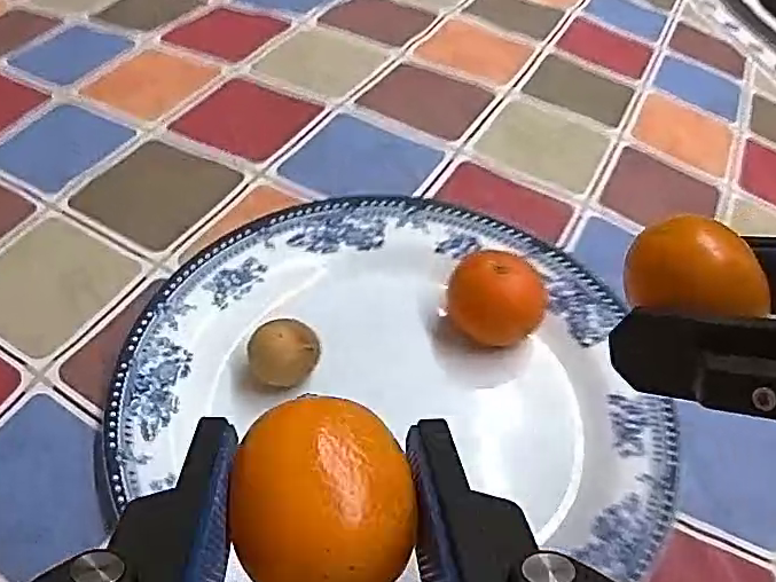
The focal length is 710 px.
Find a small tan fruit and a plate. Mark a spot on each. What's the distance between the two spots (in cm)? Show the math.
Small tan fruit: at (281, 353), depth ≈ 26.0 cm
Plate: at (555, 435), depth ≈ 25.8 cm
Difference in the image plane ≈ 11.1 cm
Depth difference = 26.0 - 25.8 = 0.2 cm
Distance = √(difference in the image plane² + depth difference²) = √(11.1² + 0.2²) = 11.1 cm
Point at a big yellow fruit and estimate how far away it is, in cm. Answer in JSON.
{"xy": [319, 493], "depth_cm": 9.7}
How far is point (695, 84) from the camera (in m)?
0.457
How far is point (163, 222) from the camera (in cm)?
33.7
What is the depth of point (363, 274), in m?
0.310
